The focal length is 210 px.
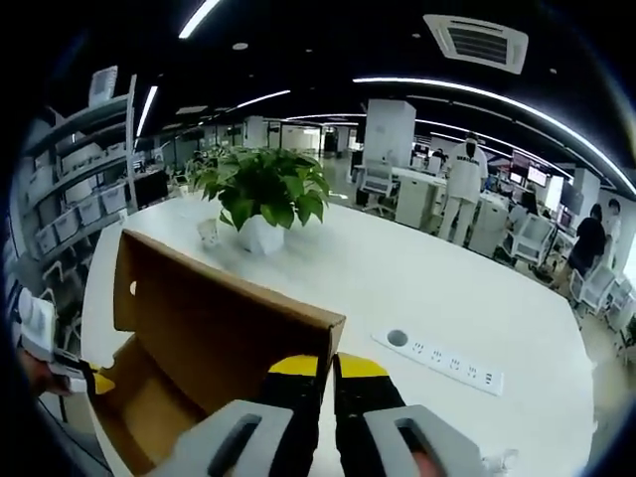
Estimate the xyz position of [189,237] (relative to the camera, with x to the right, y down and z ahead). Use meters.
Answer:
(-0.534, -0.076, 0.675)

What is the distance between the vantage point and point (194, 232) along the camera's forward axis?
2.336 ft

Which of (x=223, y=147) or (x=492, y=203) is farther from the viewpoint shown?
(x=223, y=147)

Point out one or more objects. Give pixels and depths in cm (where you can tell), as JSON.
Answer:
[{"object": "power strip", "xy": [442, 352], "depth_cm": 33.1}, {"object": "lid", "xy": [229, 318]}, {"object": "potted plant", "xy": [260, 194], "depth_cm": 48.3}]

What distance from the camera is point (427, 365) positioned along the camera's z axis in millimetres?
309

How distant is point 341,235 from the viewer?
75.1cm

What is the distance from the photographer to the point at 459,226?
229.2 cm

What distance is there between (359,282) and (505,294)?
48.6 cm

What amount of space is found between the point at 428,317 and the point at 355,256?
0.934ft

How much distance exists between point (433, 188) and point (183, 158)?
6.52m

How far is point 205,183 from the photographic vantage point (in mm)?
477

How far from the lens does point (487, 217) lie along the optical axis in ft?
7.17

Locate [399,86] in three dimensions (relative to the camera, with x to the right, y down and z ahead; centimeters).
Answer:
(164.4, -392.4, 345.9)

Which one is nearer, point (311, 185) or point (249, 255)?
point (311, 185)

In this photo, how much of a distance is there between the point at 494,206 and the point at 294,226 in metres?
2.69

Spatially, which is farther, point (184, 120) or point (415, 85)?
point (184, 120)

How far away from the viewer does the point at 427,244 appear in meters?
0.74

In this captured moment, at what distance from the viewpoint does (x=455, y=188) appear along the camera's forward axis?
6.805 ft
